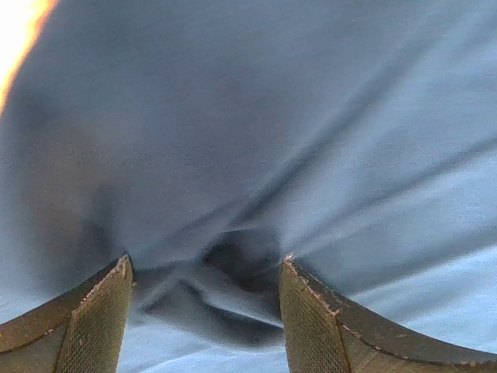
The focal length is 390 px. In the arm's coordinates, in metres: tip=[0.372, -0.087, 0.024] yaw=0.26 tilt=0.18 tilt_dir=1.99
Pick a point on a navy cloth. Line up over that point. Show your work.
Navy cloth: at (230, 134)
Spot straight below the gripper: (205, 243)
Offset right in the picture ≈ 0.008 m
Offset up in the picture ≈ 0.048 m
Picture right, in the arm's axes = (cos(yaw), sin(yaw)) = (cos(0.26), sin(0.26)) = (0.966, 0.257)
Picture up, in the arm's axes = (-sin(yaw), cos(yaw)) = (-0.257, 0.966)
Move = offset right × picture right + offset up × picture up = 0.008 × (0.966, 0.257) + 0.048 × (-0.257, 0.966) = (-0.005, 0.048) m
Goal = tip + move = (0.372, -0.087) + (-0.005, 0.048) = (0.367, -0.039) m
Distance to move = √((-0.005)² + 0.048²) = 0.048 m
Lined up already (within 0.02 m)? 0.048 ≥ 0.02, so no
